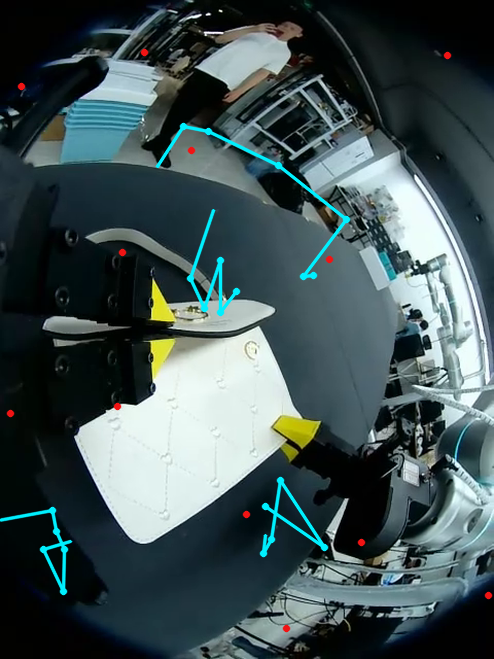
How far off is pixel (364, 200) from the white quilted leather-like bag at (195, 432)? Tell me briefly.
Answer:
585.3 cm or so.
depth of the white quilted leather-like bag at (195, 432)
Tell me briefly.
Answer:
The camera is 13.6 cm from the white quilted leather-like bag at (195, 432).
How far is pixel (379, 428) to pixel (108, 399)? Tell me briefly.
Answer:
roughly 222.4 cm
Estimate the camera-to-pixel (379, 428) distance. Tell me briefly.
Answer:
Depth: 163.6 cm.
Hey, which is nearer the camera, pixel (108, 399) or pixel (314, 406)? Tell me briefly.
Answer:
Should be pixel (108, 399).
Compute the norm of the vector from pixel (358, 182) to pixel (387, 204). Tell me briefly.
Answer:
Roughly 88.5 cm in a straight line.
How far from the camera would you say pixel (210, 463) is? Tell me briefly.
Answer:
Roughly 13.1 cm.
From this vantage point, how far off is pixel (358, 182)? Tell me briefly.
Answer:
The camera is 395.5 cm from pixel (358, 182).
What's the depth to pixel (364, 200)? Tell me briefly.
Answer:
Around 409.2 cm.
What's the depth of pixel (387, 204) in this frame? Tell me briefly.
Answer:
Somewhere near 388.8 cm.
